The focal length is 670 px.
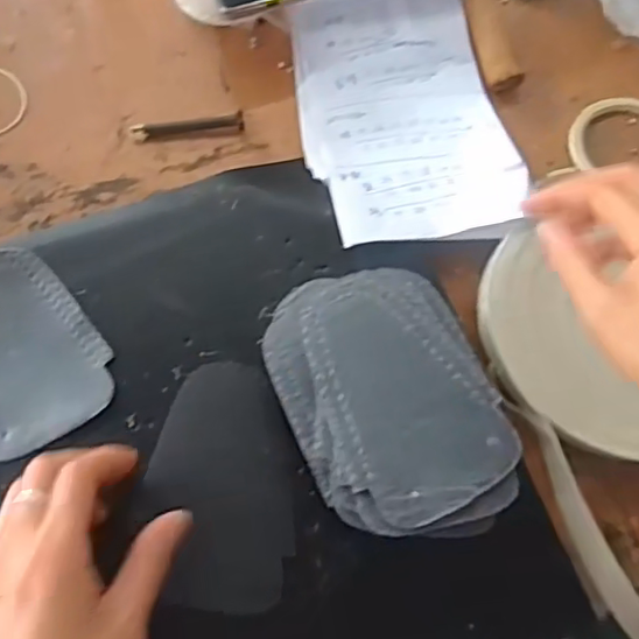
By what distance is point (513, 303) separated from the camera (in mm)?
441

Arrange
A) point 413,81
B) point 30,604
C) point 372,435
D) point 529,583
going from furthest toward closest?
point 413,81 → point 529,583 → point 372,435 → point 30,604

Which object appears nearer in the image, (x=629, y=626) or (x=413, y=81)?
(x=629, y=626)

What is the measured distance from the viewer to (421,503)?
36.5 centimetres

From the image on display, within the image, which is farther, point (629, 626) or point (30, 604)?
point (629, 626)

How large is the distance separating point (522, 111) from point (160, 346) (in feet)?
1.06

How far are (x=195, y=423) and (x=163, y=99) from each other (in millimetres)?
253

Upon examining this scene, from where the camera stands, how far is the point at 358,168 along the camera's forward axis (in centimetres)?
47.0

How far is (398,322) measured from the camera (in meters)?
0.39

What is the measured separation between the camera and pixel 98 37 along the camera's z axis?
505 mm

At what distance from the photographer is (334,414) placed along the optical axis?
376mm

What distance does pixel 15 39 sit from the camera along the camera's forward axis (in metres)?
0.49

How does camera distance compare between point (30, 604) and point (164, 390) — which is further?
point (164, 390)

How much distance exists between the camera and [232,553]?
39.0cm

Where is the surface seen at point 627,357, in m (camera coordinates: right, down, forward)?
(0.145, 0.014, 0.353)

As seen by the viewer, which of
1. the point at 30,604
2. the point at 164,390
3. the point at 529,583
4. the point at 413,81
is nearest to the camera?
the point at 30,604

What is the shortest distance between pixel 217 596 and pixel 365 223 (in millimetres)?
236

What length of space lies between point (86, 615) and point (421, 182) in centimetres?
32.5

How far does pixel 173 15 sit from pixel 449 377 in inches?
14.31

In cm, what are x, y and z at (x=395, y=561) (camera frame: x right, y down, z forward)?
(4.5, 15.3, 48.4)

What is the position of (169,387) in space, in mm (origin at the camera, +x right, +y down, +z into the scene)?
(-93, 40, 412)

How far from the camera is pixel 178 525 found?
0.36 m

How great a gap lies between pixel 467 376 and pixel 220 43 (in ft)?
1.06
